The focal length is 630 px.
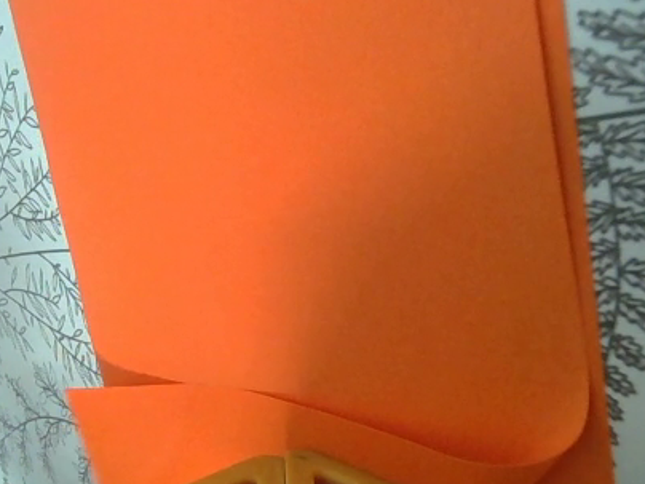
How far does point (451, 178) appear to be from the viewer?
6.4 centimetres

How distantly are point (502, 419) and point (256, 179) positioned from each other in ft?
0.14

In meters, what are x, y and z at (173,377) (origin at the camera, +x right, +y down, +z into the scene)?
(-0.027, 0.024, 0.110)

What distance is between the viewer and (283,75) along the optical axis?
7.6 cm

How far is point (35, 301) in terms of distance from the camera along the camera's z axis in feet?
0.49

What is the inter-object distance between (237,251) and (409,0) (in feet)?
0.14

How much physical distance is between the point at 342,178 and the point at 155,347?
0.06 metres

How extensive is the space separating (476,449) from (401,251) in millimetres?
23

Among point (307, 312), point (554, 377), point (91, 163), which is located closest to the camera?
point (554, 377)

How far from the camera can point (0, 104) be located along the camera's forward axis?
0.14 m

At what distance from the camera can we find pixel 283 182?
80 mm

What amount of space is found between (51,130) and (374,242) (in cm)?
7.9

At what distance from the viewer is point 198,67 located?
86 millimetres

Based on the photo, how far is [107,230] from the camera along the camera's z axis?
0.11 metres

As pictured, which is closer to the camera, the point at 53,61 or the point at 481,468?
the point at 481,468

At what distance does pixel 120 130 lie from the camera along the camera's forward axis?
103mm

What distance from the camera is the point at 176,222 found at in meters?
0.10

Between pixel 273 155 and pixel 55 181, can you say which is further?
pixel 55 181

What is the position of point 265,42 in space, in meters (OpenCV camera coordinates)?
(-0.007, -0.024, 0.077)

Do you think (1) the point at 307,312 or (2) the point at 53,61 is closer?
(1) the point at 307,312

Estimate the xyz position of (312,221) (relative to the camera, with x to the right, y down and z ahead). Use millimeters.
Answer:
(-1, -3, 78)

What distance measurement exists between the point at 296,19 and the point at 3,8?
8.3 cm

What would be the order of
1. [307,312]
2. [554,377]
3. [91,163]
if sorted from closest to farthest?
[554,377] < [307,312] < [91,163]
